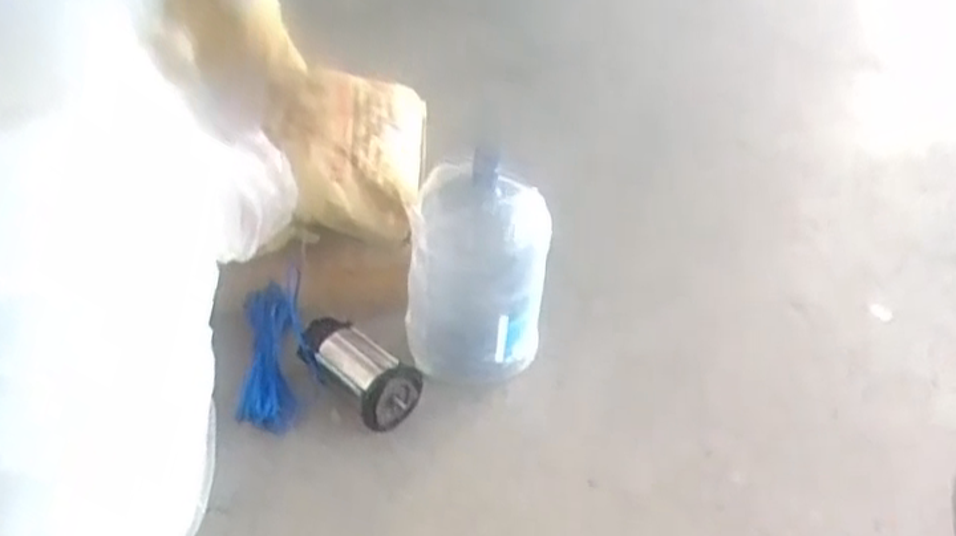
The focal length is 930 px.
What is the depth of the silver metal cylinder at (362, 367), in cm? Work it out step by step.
Opposite edges: (313, 320), (408, 415)
Actual span ≈ 27.2 cm
Span in pixels = √((408 - 313)² + (415 - 320)²) = 134 px
Depth = focal length × actual span / span in pixels = 930 × 27.2 / 134 = 188.8 cm
